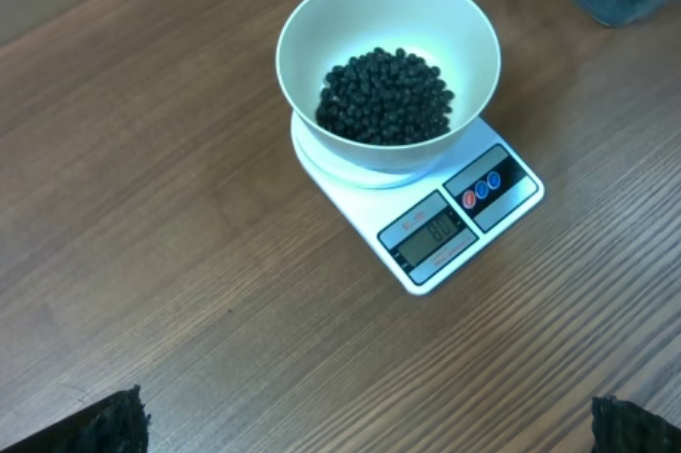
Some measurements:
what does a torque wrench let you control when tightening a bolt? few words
how tightly it's turned
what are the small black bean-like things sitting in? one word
bowl
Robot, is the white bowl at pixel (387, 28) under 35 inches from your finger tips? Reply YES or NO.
YES
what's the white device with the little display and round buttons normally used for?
weighing things
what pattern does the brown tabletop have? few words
streaky wood grain lines
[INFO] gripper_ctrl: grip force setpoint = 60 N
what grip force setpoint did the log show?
The grip force setpoint was 60 N.
